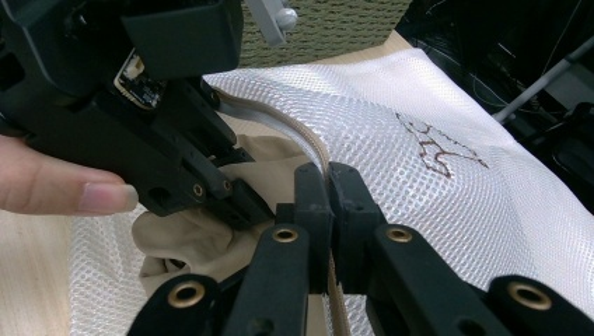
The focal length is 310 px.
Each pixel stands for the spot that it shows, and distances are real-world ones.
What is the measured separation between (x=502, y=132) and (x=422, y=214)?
0.28 metres

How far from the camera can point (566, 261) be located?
304 millimetres

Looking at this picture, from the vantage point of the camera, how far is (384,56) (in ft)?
1.38

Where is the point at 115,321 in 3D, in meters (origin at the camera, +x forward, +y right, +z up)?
(0.179, -0.107, -0.091)

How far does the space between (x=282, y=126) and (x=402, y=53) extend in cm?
35.4

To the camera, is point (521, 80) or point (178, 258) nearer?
point (178, 258)

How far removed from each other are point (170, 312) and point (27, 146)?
0.195 feet

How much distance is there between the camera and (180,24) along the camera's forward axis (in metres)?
0.07

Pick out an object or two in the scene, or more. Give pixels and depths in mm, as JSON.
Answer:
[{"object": "beige cloth", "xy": [203, 231], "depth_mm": 167}]

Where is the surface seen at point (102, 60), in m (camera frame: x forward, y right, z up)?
(0.080, -0.051, 0.028)

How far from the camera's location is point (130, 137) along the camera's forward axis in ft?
0.27

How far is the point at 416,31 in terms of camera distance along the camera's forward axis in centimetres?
168.7

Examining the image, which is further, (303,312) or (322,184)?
(322,184)

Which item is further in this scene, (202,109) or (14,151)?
(202,109)

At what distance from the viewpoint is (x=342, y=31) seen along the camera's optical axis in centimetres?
36.2

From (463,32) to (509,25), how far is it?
0.734ft

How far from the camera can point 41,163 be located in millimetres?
79

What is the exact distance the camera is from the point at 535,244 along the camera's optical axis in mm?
306
